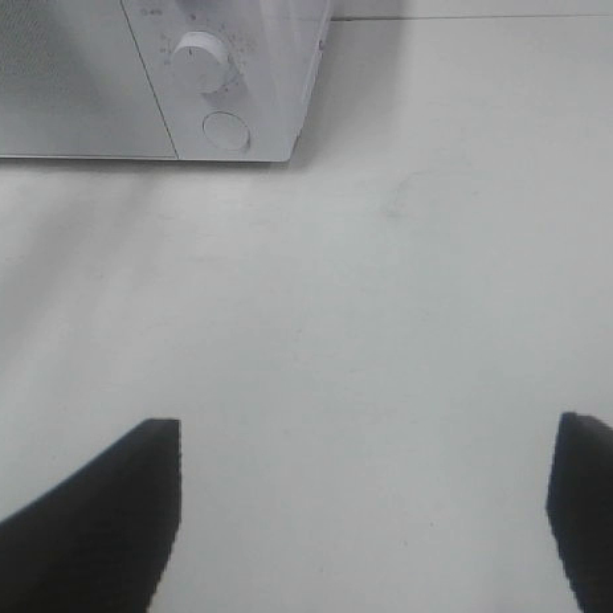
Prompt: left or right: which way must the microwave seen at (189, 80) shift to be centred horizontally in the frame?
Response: Right

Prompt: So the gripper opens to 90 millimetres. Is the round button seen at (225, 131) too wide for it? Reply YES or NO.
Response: NO

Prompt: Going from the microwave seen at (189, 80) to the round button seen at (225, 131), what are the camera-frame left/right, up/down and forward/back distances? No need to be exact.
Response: Right: 13 millimetres, down: 23 millimetres and forward: 52 millimetres

